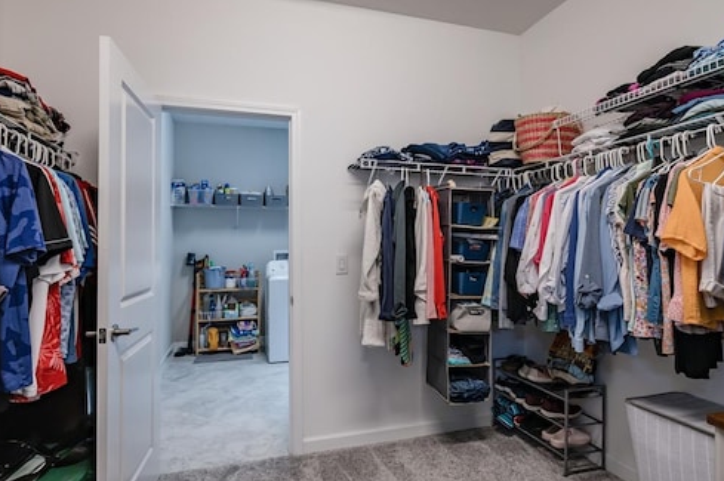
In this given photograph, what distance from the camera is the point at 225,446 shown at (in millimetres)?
2536

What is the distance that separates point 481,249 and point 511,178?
554mm

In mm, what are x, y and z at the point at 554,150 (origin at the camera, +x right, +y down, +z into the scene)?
(1120, -521, 2423)

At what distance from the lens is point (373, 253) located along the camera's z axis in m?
2.31

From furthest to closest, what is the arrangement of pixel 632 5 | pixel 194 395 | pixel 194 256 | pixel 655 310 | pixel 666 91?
pixel 194 256 > pixel 194 395 > pixel 632 5 > pixel 666 91 > pixel 655 310

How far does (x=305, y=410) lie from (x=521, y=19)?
2909 millimetres

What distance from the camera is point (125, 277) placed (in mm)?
1645

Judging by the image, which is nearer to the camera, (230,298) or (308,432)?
(308,432)

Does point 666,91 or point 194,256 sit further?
point 194,256

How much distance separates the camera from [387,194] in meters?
2.37

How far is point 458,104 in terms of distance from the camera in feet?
9.39

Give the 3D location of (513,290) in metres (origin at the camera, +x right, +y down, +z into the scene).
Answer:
(0.82, 0.28, 2.22)

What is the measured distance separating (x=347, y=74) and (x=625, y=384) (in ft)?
7.86

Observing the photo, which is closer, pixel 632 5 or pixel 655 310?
pixel 655 310

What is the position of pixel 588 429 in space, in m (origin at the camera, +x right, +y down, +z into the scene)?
(1.34, 1.13, 2.40)

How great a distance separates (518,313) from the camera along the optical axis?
220 centimetres

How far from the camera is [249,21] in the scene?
2455 mm

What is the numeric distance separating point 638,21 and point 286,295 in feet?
12.2

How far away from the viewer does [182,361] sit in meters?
4.41

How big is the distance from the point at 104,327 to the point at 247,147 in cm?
399

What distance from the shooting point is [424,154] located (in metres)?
2.57

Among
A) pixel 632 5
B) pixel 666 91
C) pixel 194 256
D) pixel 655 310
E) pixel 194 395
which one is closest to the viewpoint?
pixel 655 310

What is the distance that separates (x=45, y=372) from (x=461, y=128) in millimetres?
2611
